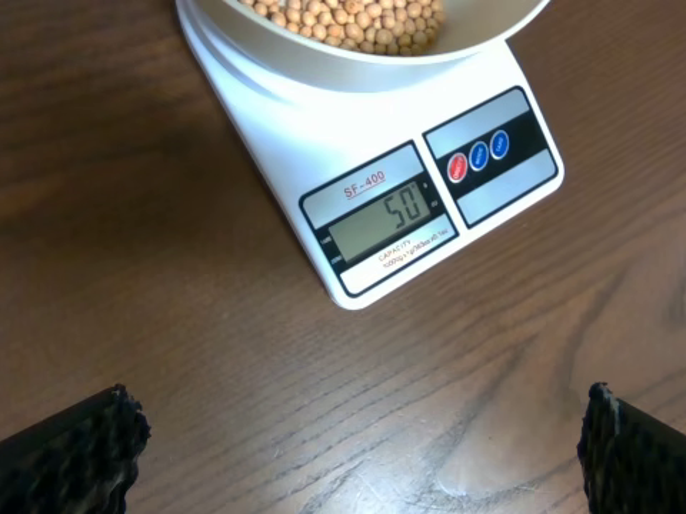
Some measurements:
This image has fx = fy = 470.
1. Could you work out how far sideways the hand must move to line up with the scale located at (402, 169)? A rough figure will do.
right by 2 cm
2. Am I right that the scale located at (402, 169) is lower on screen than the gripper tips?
no
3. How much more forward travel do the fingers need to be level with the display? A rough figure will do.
approximately 15 cm
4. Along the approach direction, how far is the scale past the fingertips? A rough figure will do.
approximately 16 cm
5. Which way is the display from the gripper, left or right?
right
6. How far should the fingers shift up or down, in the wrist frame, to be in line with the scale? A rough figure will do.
up by 1 cm
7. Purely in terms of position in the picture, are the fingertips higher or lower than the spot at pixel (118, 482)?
higher
